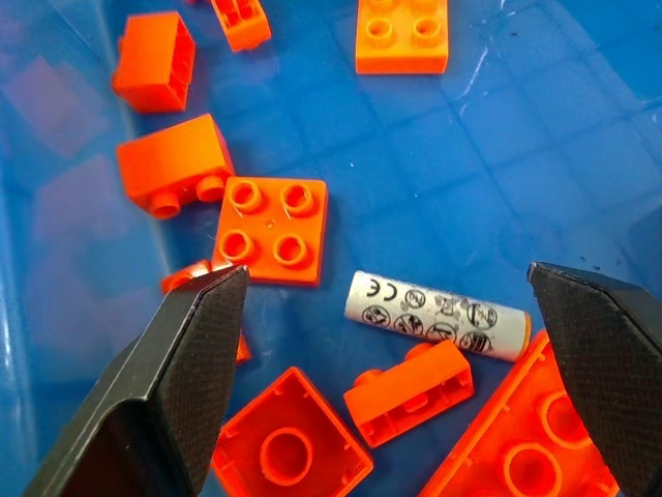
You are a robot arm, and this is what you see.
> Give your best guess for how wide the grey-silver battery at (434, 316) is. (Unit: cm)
Best guess: 1.4 cm.
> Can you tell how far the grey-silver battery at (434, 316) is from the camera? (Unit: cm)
The grey-silver battery at (434, 316) sits about 11.4 cm away.
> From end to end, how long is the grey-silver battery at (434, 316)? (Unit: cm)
I'd put the grey-silver battery at (434, 316) at 5.0 cm.
